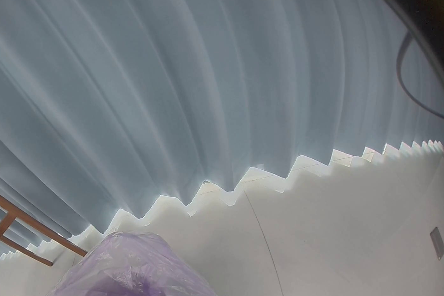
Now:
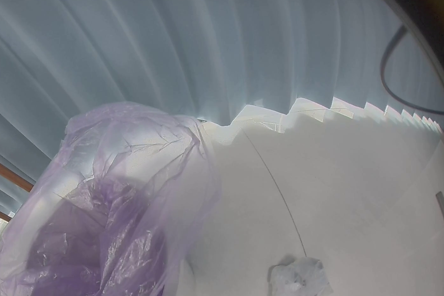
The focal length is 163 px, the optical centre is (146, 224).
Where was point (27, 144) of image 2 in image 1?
[55, 194]
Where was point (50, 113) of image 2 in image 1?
[77, 172]
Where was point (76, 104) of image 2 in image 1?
[102, 173]
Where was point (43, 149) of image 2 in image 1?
[70, 205]
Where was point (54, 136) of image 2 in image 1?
[80, 193]
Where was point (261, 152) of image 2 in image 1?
[259, 217]
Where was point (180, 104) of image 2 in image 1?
[190, 173]
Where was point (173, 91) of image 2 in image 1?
[185, 164]
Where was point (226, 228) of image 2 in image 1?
[223, 288]
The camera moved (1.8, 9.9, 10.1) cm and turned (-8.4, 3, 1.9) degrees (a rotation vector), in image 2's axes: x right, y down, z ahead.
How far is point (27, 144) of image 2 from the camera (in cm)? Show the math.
Match in image 1: (55, 194)
Lens distortion: too large to triangulate
Estimated depth ≈ 49.6 cm
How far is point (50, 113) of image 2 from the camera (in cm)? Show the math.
Match in image 1: (77, 172)
Lens distortion: too large to triangulate
Estimated depth ≈ 43.4 cm
